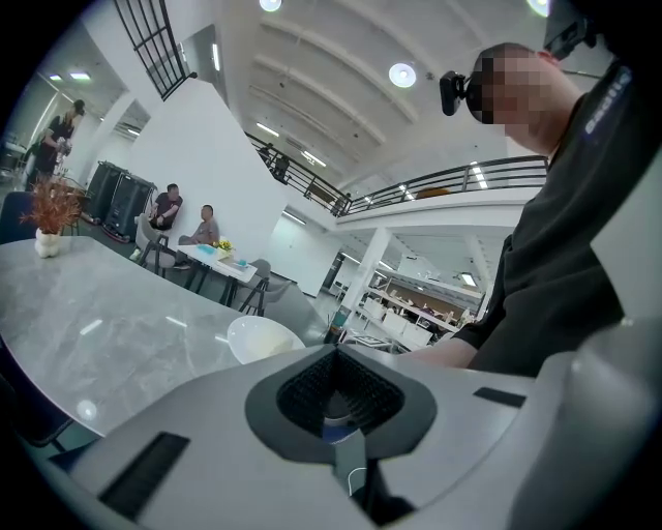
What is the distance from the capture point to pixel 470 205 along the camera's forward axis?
154.5 centimetres

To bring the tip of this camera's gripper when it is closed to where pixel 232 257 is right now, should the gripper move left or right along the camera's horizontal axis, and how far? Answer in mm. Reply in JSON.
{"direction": "left", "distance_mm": 1114}

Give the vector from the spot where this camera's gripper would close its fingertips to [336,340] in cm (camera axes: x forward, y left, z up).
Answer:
(226.3, -4.6, -113.1)

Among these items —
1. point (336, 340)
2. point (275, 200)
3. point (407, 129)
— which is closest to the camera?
point (336, 340)

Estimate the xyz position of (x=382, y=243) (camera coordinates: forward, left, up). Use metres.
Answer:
(2.962, -0.958, 0.448)

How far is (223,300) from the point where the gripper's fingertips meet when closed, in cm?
156.4

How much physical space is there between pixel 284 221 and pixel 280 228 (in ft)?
1.033

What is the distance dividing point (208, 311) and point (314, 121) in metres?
7.551

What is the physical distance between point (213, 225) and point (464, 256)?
485.3 cm

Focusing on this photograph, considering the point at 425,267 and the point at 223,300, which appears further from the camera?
the point at 425,267

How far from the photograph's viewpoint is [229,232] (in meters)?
2.647

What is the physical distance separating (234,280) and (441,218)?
9.240 feet

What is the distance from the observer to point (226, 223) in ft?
8.510

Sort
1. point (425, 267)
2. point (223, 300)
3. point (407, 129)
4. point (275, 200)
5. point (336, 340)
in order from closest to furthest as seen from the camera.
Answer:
point (223, 300) → point (425, 267) → point (336, 340) → point (275, 200) → point (407, 129)

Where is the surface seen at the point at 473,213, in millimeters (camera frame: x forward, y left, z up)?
(1503, -1741, 659)

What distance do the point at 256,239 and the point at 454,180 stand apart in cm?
402.8

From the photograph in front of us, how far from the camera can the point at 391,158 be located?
427.1cm

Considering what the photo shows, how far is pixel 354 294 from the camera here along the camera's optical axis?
9.579ft

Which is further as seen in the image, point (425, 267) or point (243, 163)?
point (243, 163)

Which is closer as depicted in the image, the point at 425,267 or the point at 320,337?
the point at 425,267

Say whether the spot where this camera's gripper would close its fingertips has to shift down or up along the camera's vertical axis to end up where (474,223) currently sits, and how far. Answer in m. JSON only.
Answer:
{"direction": "up", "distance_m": 0.580}

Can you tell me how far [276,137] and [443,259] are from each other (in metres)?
8.704

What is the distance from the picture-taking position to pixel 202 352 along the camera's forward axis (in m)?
0.347

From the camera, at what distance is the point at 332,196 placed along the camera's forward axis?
5.177 meters

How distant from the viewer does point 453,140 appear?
2.895m

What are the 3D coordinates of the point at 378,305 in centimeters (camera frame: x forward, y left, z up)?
(242.6, -72.2, -63.6)

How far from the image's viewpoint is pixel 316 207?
15.772 ft
